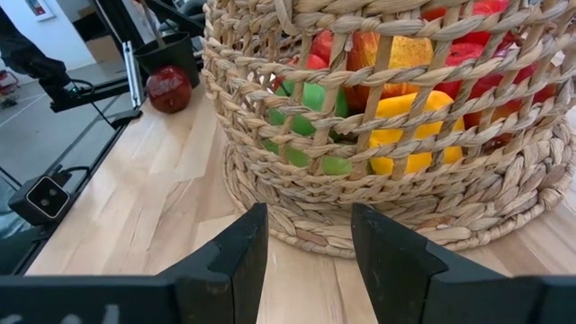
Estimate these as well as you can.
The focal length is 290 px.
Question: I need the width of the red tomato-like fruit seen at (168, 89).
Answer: roughly 77 millimetres

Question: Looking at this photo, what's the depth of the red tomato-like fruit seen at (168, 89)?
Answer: roughly 534 millimetres

